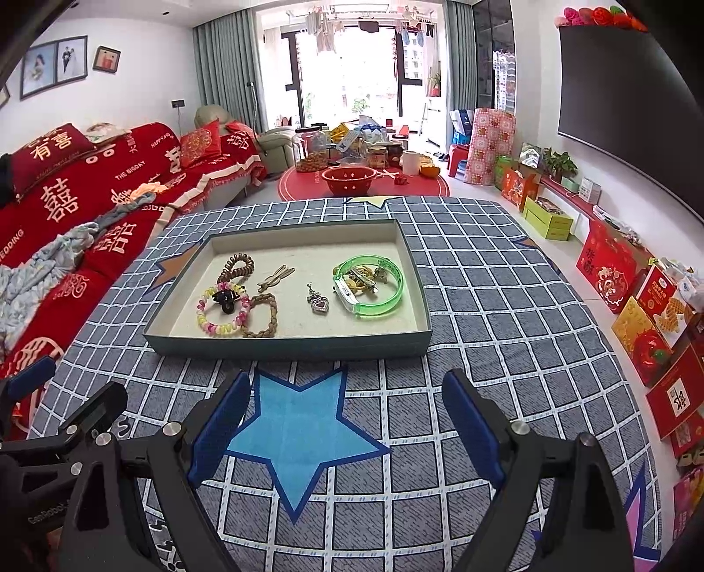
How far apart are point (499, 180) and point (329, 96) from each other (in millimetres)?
3290

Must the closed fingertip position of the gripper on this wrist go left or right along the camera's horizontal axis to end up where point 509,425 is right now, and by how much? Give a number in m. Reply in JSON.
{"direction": "right", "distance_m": 0.051}

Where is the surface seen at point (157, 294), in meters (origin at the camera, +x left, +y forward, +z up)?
(0.282, 0.338, 0.009)

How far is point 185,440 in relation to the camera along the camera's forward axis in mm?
63

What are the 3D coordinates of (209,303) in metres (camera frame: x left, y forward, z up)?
(0.167, 0.307, -0.003)

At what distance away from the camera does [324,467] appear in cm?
17.0

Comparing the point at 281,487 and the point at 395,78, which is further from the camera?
the point at 395,78

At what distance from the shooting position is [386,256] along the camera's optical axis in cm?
36.0

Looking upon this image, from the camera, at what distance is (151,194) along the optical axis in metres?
1.10

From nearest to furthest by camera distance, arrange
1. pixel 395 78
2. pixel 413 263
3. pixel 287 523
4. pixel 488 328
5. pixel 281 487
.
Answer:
pixel 287 523, pixel 281 487, pixel 488 328, pixel 413 263, pixel 395 78

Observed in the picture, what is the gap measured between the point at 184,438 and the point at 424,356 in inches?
8.39

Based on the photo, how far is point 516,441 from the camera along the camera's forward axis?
0.06 meters

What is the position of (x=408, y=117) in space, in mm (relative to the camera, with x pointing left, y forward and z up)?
(-1118, 3834, 3185)

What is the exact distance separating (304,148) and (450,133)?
7.702 feet

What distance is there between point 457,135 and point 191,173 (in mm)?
2757

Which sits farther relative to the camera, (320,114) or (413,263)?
(320,114)

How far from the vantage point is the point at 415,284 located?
28.1 cm

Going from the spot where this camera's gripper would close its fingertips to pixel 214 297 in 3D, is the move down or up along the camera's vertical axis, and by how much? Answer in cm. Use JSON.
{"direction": "up", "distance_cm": 4.1}

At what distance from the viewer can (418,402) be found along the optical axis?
0.20 meters

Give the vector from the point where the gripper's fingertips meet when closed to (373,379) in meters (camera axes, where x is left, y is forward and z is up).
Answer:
(-0.023, 0.095, -0.030)

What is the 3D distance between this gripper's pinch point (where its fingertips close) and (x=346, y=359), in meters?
0.11

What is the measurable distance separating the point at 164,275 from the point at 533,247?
0.61 m

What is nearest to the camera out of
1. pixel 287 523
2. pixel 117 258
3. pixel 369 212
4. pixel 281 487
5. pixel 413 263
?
pixel 287 523

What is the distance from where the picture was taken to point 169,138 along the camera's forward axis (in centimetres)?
164.5

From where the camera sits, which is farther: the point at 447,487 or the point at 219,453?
the point at 447,487

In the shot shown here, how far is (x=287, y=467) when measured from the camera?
170 mm

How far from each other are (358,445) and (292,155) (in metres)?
2.67
